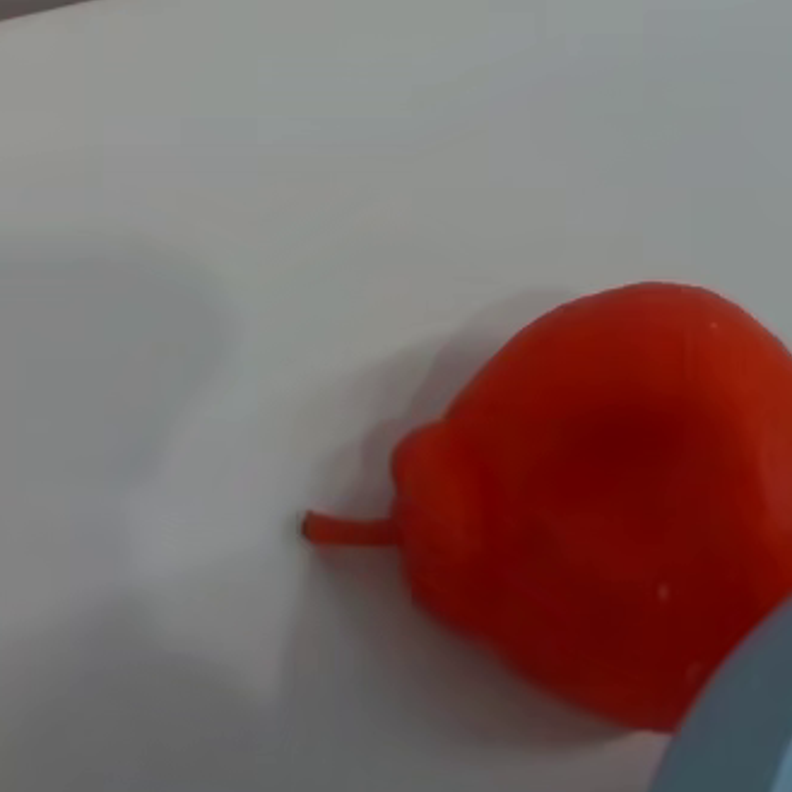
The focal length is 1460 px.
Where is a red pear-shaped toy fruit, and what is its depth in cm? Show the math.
Pixel: (624, 494)
Edge pixels: (472, 639), (774, 338)
Apparent size = √((774 − 472)² + (639 − 338)²) = 426 px
Real size ≈ 8.0 cm
Depth = focal length × real size / apparent size = 1460 × 8.0 / 426 = 27.4 cm
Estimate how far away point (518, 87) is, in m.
0.365
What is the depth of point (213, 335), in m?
0.322
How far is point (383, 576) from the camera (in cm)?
30.5
